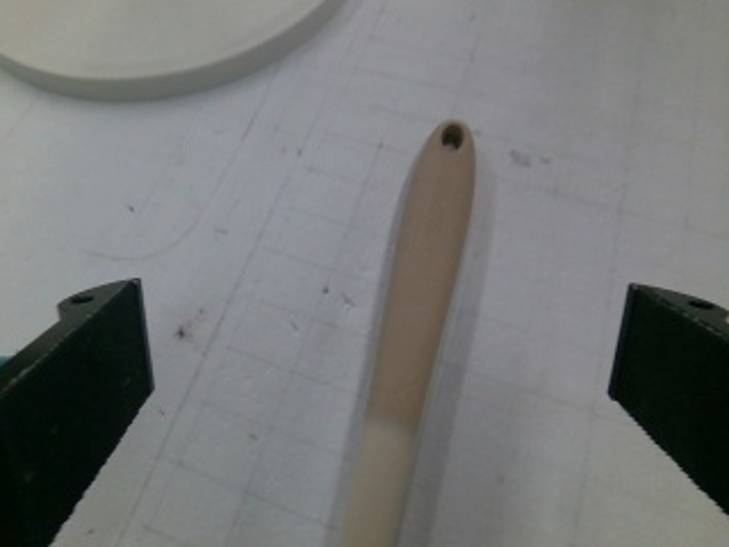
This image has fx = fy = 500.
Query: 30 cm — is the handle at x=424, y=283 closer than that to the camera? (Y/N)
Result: Y
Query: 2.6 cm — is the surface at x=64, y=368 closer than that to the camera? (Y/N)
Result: N
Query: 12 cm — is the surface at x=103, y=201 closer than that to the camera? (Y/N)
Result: N
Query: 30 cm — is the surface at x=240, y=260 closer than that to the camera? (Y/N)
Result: Y
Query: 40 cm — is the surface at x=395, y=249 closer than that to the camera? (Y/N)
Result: Y
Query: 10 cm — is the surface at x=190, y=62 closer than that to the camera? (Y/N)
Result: N
